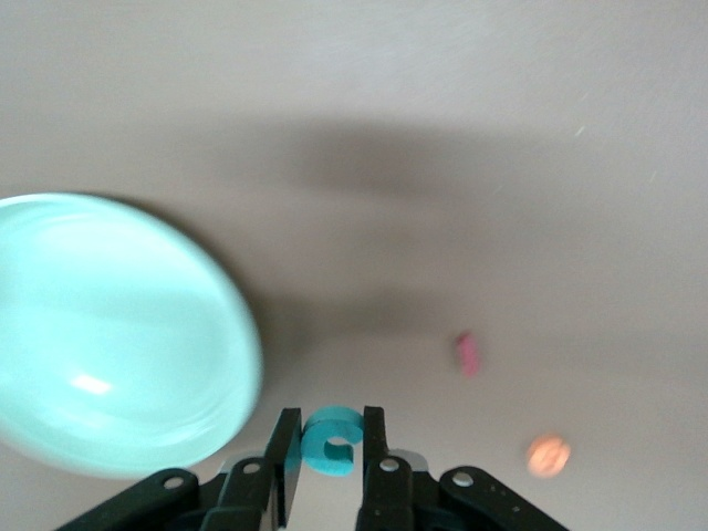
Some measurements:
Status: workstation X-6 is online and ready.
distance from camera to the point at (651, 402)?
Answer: 290 mm
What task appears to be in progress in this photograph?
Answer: The gripper appears to be handling a small turquoise C-shaped piece beside a large turquoise dish.
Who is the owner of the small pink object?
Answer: The photograph does not show this.
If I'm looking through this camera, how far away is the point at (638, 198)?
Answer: 236 mm
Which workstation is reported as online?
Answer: Workstation X-6.
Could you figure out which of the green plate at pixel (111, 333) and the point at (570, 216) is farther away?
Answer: The green plate at pixel (111, 333)
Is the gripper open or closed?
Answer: Closed around an object.
